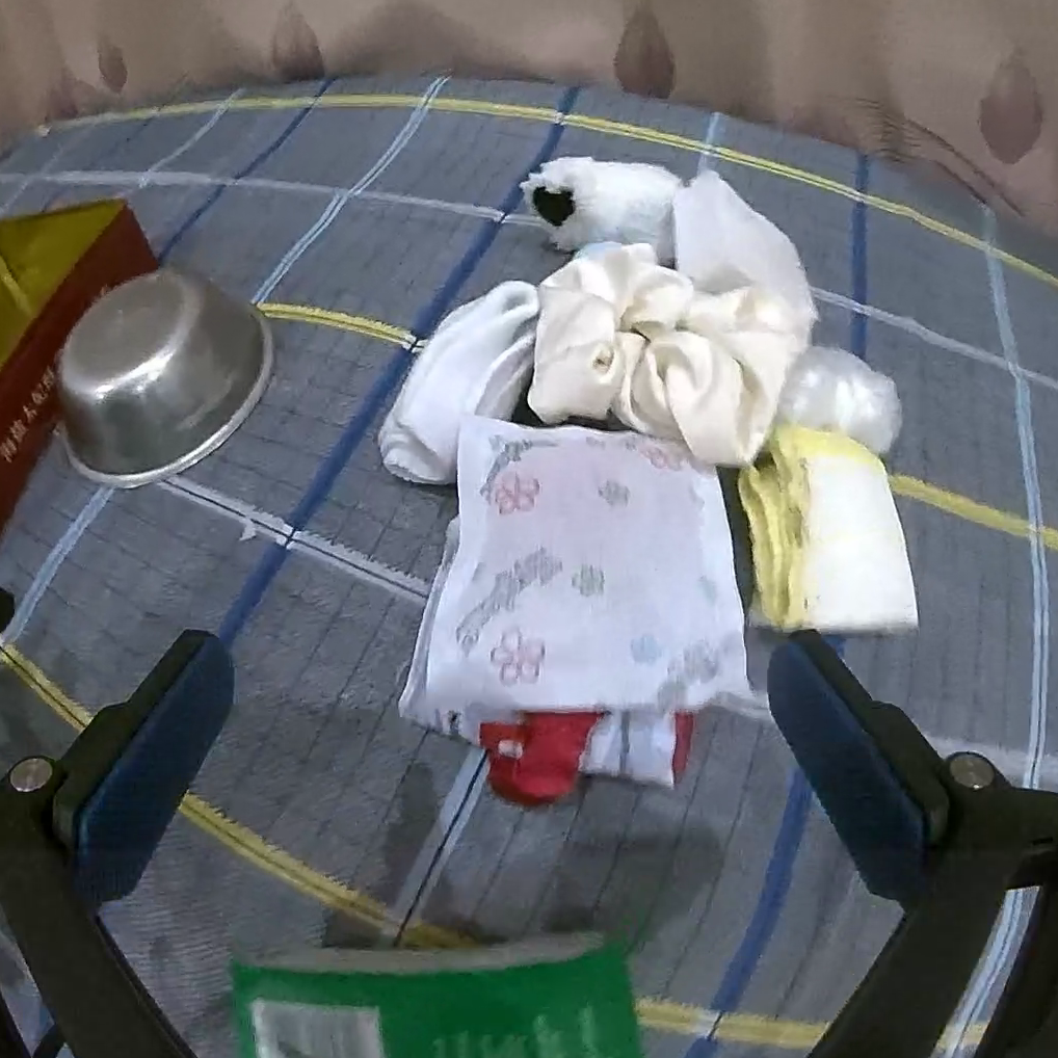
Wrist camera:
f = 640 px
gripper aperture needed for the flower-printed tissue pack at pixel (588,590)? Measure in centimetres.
8 cm
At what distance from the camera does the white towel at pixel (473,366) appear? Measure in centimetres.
23 cm
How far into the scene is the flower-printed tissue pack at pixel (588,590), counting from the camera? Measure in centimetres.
16 cm
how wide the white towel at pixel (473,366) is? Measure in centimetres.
4 cm
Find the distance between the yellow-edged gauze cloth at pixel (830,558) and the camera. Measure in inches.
8 in
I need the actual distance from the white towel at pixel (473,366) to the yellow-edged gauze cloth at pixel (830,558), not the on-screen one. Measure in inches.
6 in
